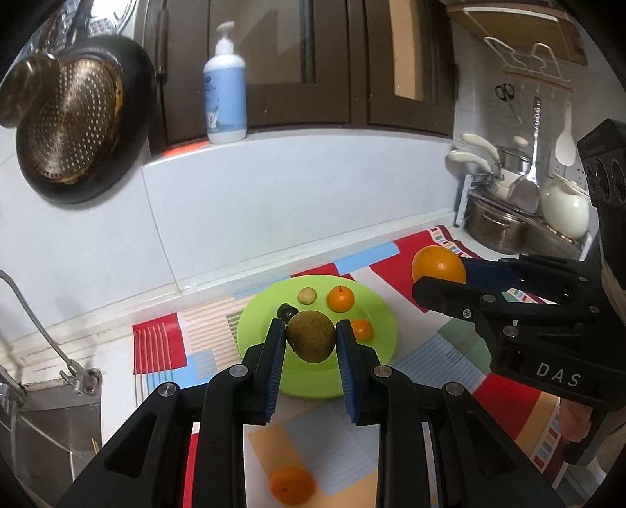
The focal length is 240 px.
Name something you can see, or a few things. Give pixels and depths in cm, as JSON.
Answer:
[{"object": "green plate", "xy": [385, 332], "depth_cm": 30.6}, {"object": "kiwi", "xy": [312, 336], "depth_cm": 11.2}]

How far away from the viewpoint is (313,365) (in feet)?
0.924

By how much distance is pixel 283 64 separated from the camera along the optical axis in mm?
309

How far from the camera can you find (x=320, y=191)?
38.3 cm

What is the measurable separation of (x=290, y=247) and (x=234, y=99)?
0.841 ft

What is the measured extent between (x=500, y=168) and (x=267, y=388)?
691mm

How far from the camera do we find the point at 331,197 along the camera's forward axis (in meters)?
0.399

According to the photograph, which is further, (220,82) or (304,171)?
(304,171)

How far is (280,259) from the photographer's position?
408 mm

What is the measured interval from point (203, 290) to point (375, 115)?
1.549 feet

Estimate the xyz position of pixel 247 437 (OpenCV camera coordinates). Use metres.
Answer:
(-0.067, 0.186, 0.205)

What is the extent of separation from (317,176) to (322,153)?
3.9cm

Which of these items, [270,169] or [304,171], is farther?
[304,171]

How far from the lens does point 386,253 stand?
0.481m

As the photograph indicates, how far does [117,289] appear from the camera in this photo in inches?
11.31

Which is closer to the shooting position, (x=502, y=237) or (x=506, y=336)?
(x=506, y=336)

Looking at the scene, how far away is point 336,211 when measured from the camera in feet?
1.374

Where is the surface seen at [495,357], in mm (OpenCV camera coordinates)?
(73, 37, 68)
